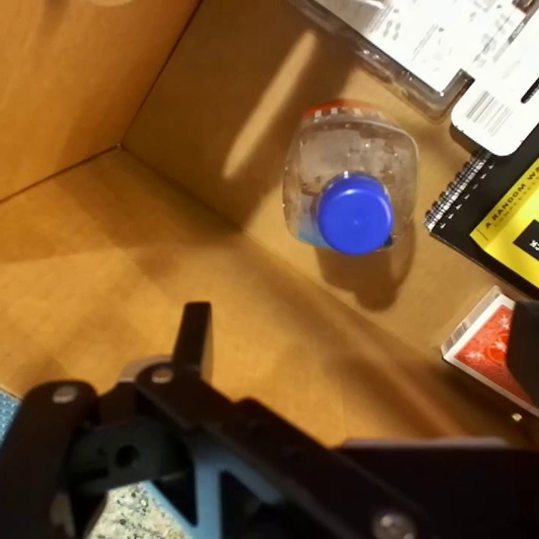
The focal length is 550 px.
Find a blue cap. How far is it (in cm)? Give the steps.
Position in the image: (356, 215)
Opposite edges: (355, 173), (355, 254)
Span in the image = 254 − 173 = 81 px
True span ≈ 3.3 cm
Distance = focal length × true span / span in the image = 550 × 3.3 / 81 = 22.4 cm
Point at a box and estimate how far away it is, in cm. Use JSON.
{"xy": [64, 204], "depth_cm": 27.3}
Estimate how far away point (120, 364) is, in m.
0.199
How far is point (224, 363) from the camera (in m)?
0.242
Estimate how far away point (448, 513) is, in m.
0.082
